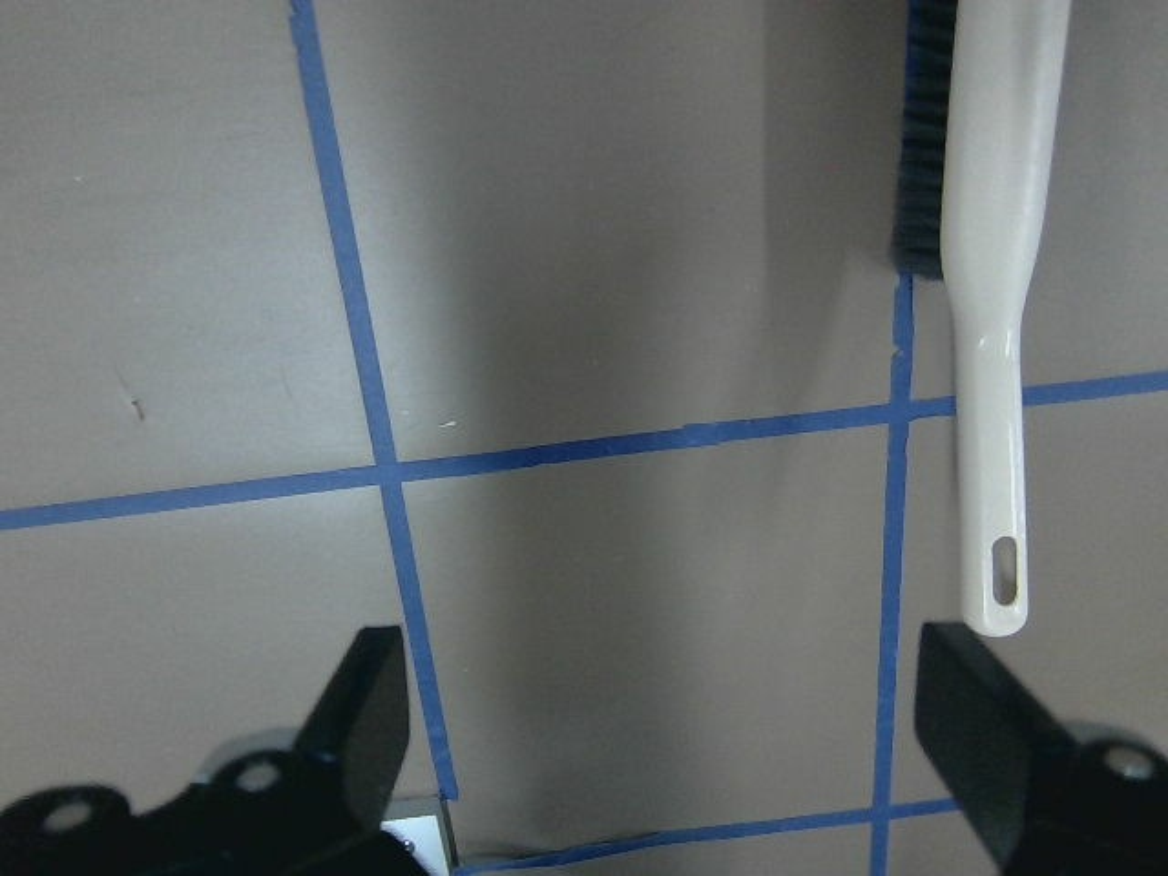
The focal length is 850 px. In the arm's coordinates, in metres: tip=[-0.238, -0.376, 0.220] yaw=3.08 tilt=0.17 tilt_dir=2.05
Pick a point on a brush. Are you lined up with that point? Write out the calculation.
Brush: pixel (982, 72)
Spot straight below the gripper: (589, 343)
Error right in the image ≈ 0.138 m
Error up in the image ≈ 0.106 m
Image right, in the arm's axes = (cos(yaw), sin(yaw)) = (cos(3.08), sin(3.08)) = (-0.998, 0.062)
Image up, in the arm's axes = (-sin(yaw), cos(yaw)) = (-0.062, -0.998)
Move = error right * image right + error up * image up = 0.138 * (-0.998, 0.062) + 0.106 * (-0.062, -0.998) = (-0.144, -0.097) m
Goal = tip + move = (-0.238, -0.376) + (-0.144, -0.097) = (-0.382, -0.473) m
Distance to move = sqrt((-0.144)^2 + (-0.097)^2) = 0.174 m
Lined up (within 0.02 m)? 0.174 >= 0.02, so no
